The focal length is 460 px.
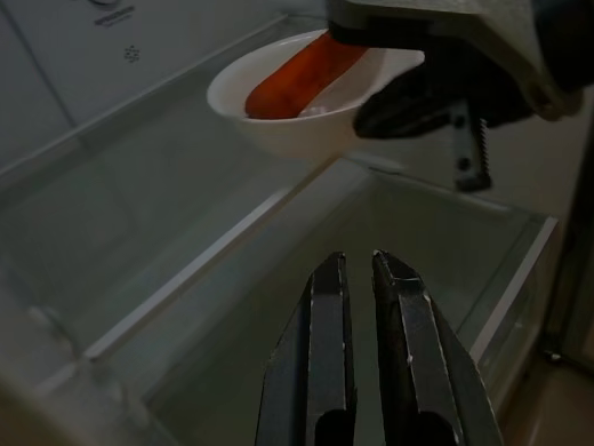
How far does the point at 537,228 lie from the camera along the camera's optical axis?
52.0 cm

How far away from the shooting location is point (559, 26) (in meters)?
0.152

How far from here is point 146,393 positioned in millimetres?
491

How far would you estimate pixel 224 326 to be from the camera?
0.536m

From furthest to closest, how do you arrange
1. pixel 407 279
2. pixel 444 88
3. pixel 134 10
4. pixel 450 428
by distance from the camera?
pixel 134 10
pixel 444 88
pixel 407 279
pixel 450 428

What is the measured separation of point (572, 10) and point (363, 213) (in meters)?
0.481

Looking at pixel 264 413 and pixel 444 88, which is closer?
pixel 264 413

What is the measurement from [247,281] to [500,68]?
44.4 cm

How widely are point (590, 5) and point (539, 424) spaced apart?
0.649 meters

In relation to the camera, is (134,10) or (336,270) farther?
(134,10)

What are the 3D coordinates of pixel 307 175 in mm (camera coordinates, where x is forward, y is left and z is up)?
(334, -8, 34)

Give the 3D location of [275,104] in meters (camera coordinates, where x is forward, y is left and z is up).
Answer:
(0.326, 0.014, 0.083)

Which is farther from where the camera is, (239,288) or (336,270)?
(239,288)

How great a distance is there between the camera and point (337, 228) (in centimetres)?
61.6

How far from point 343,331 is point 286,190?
253mm

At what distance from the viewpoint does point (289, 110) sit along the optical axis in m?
0.327

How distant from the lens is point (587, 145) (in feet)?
1.466

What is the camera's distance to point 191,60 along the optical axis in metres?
0.513

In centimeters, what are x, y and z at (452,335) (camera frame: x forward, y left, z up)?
(7.7, -2.6, -1.9)

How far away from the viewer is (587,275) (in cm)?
52.8

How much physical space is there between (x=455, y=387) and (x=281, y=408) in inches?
1.03

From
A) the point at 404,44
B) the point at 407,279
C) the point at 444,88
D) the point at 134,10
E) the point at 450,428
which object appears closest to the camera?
the point at 450,428

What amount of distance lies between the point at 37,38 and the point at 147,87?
0.107 metres
